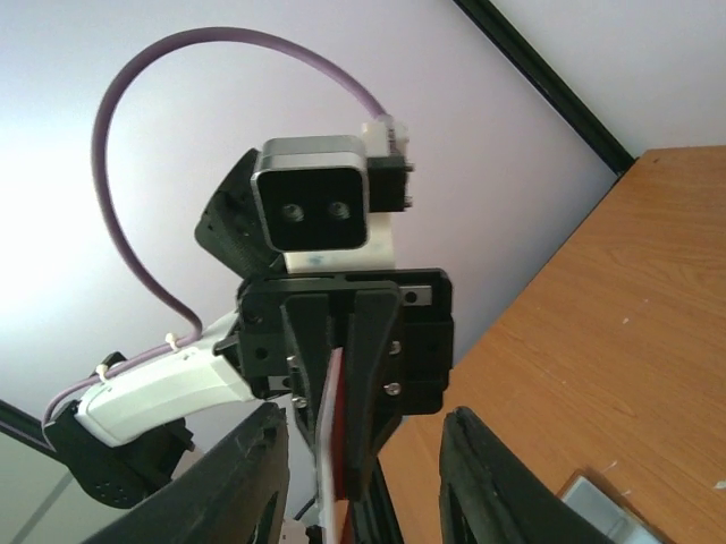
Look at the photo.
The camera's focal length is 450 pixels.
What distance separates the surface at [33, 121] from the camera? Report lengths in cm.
64.9 centimetres
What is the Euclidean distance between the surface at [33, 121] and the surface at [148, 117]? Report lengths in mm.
162 millimetres
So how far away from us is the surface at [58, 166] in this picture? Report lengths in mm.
668 millimetres
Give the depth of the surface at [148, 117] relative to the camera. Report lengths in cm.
67.0 centimetres
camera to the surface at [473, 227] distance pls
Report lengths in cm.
80.9 centimetres
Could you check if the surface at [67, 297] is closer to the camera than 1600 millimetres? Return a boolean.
true
